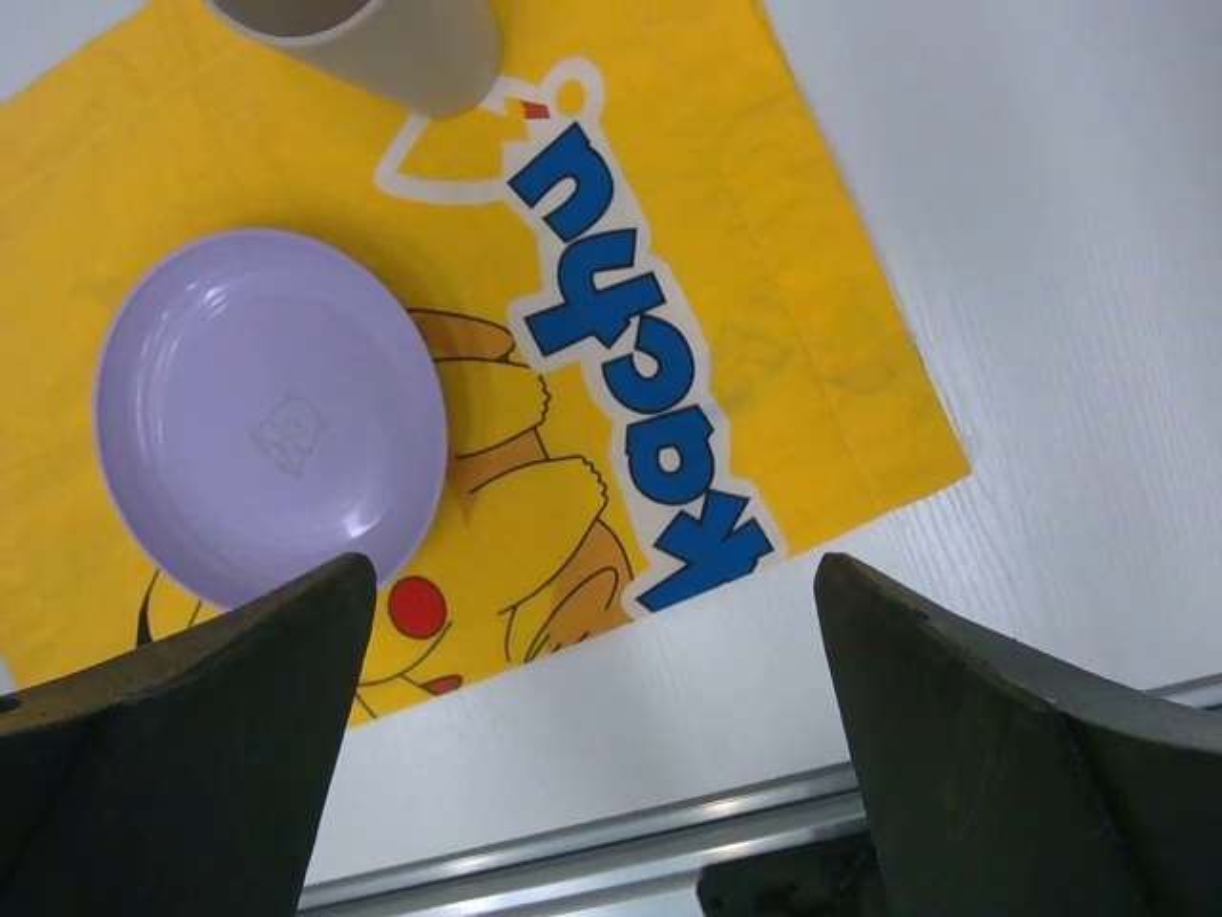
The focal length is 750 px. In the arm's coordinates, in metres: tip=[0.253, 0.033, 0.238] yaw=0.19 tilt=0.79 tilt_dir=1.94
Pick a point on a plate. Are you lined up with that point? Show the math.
Plate: pixel (270, 411)
Where the gripper would land if lowered vertically: (681, 463)
Offset right in the image: about -0.219 m
Offset up in the image: about 0.024 m
Image right, in the arm's axes = (cos(yaw), sin(yaw)) = (cos(0.19), sin(0.19)) = (0.982, 0.189)
Image up, in the arm's axes = (-sin(yaw), cos(yaw)) = (-0.189, 0.982)
Move = offset right * image right + offset up * image up = -0.219 * (0.982, 0.189) + 0.024 * (-0.189, 0.982) = (-0.220, -0.018) m
Goal = tip + move = (0.253, 0.033) + (-0.220, -0.018) = (0.033, 0.015) m
Distance to move = sqrt((-0.220)^2 + (-0.018)^2) = 0.221 m
Lined up (within 0.02 m)? 0.221 >= 0.02, so no
